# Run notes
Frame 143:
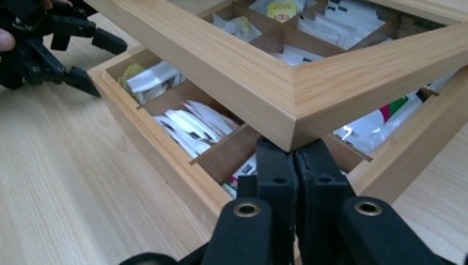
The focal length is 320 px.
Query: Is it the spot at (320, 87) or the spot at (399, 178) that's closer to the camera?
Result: spot at (320, 87)
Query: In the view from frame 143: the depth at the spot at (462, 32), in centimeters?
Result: 18.3
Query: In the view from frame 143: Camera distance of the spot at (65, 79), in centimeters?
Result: 34.6
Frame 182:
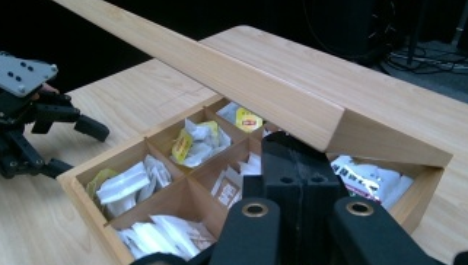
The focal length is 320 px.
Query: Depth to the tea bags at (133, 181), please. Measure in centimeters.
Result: 26.3
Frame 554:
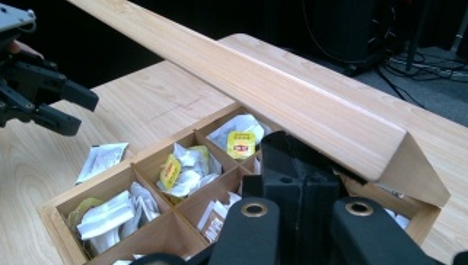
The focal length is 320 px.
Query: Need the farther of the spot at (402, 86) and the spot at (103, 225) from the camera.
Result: spot at (402, 86)
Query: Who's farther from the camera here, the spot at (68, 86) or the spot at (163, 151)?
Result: spot at (68, 86)
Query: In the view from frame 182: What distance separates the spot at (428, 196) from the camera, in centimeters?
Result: 24.0
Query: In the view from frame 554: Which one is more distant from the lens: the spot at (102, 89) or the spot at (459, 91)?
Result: spot at (459, 91)
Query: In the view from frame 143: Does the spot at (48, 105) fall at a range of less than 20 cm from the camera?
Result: Nope
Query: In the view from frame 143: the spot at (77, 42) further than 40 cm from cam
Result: Yep
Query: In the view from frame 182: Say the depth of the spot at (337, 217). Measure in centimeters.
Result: 6.7
